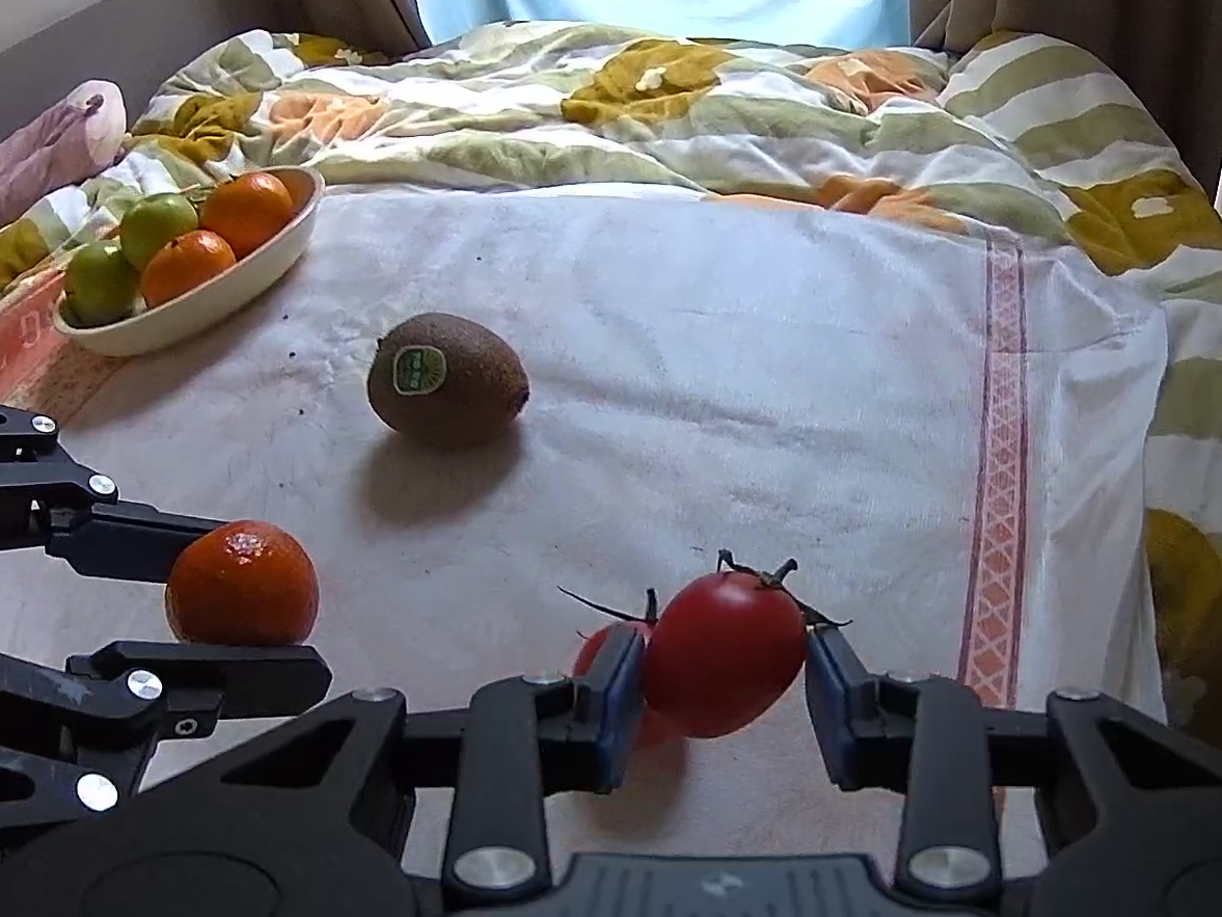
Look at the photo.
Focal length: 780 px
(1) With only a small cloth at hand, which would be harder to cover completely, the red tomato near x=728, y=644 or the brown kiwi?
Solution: The brown kiwi.
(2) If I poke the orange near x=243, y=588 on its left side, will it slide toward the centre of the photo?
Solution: Yes.
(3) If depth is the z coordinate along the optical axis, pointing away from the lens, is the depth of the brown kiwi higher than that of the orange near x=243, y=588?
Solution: Yes.
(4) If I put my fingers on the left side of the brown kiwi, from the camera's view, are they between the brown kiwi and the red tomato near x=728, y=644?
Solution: No.
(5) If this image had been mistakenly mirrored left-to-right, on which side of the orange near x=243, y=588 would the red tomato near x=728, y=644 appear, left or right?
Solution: Left.
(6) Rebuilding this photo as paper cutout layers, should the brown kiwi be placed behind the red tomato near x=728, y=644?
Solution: Yes.
